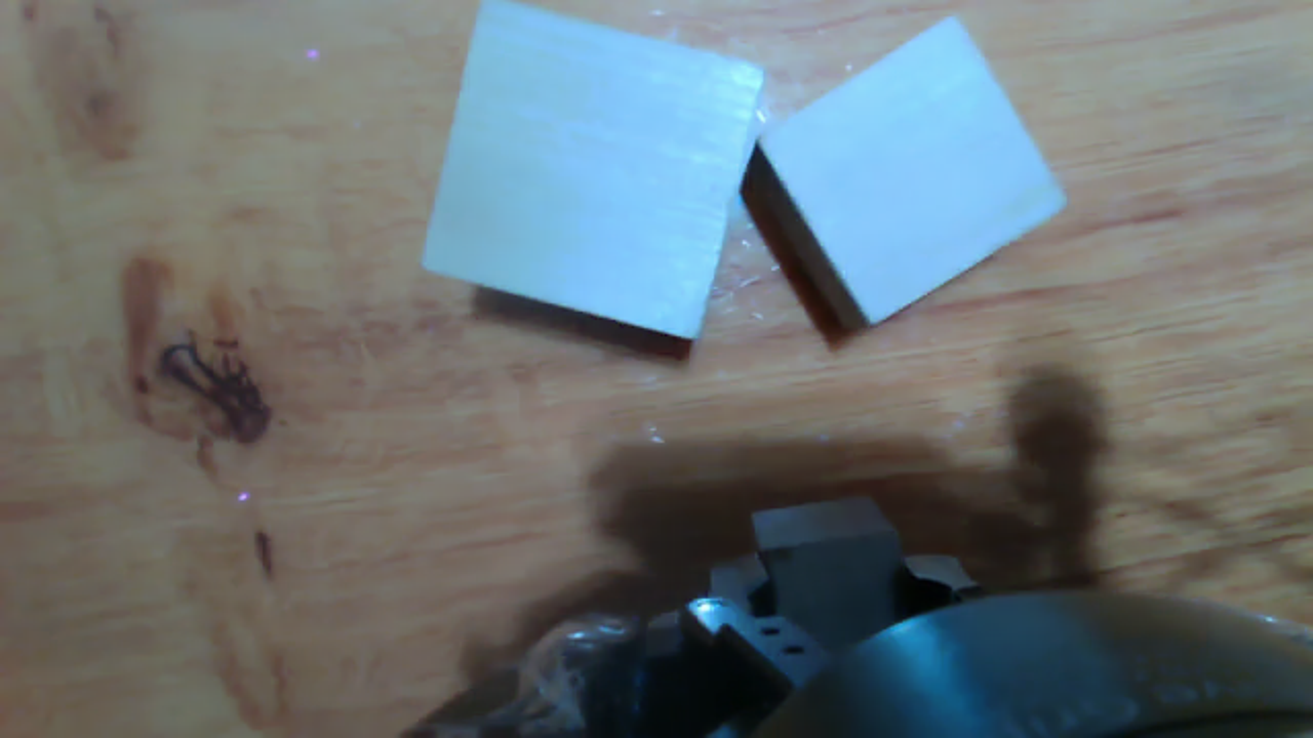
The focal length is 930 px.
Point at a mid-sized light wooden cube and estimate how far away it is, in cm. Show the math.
Position in the image: (604, 126)
Endpoints: (452, 132), (728, 203)
Span in the image = √((728 - 452)² + (203 - 132)²) = 285 px
Real span ≈ 5.9 cm
Distance = focal length × real span / span in the image = 930 × 5.9 / 285 = 19.3 cm
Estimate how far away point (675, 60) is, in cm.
19.0
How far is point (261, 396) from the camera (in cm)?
25.6
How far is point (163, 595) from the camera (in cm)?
26.0
